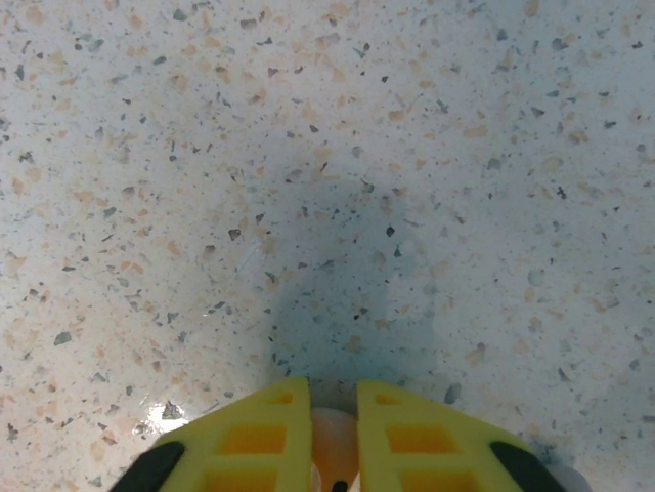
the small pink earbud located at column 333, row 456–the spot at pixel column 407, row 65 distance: 3.5 in
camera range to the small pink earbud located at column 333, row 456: 3.2 in
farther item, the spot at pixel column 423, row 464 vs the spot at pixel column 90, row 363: the spot at pixel column 90, row 363
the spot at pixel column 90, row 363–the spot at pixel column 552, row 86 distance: 5.0 in
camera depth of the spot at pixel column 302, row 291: 3.7 in
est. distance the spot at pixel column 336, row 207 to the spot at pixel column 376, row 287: 0.8 in
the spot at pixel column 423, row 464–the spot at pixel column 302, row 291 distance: 1.9 in
